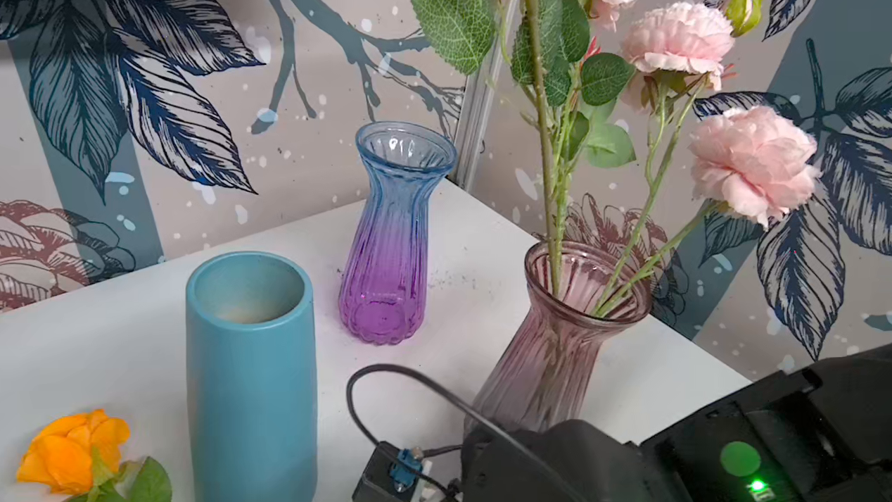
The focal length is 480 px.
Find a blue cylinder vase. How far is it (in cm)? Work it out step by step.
Pixel: (249, 292)
Opposite edges: (188, 399), (316, 393)
Size in pixels = √((316 − 188)² + (399 − 393)²) = 128 px
Real size ≈ 8.0 cm
Distance = focal length × real size / size in pixels = 480 × 8.0 / 128 = 30.0 cm
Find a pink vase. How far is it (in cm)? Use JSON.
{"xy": [534, 386], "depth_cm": 39.3}
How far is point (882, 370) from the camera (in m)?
0.20
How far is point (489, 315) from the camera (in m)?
0.65
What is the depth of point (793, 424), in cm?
21.1
